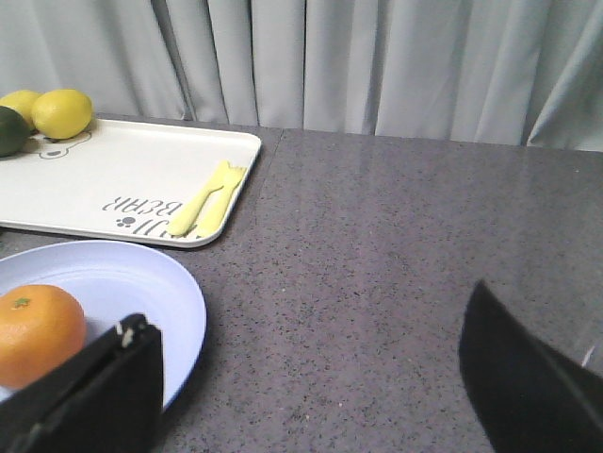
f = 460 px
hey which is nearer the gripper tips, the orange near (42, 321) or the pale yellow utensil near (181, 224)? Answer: the orange
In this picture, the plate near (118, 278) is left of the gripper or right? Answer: left
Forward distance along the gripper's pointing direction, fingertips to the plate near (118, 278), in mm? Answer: 275 mm
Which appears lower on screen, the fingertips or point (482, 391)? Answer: point (482, 391)
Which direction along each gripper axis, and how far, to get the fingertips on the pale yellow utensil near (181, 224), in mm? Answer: left by 131 mm, then down by 112 mm, then forward by 363 mm
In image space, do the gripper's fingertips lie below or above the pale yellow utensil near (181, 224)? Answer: below
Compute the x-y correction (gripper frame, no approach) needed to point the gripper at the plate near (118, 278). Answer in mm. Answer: left by 168 mm, then down by 130 mm
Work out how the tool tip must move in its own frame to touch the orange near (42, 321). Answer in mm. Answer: left by 176 mm, then down by 105 mm, then forward by 170 mm
